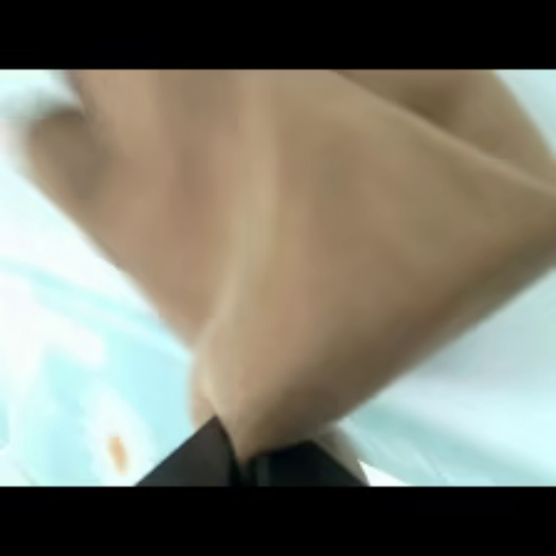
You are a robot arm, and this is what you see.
**Question:** Along the viewing direction, how far away is point (495,388), in m?
**Answer:** 0.218 m

**Question:** Work out whether point (192,457) or point (554,361) is the more distant one.
**Answer:** point (554,361)

**Question:** Tell me how far it is between point (415,465) and point (403,410). [m]
**Answer:** 0.025 m

**Question:** Camera distance of point (408,383), in m?
**Answer:** 0.248 m

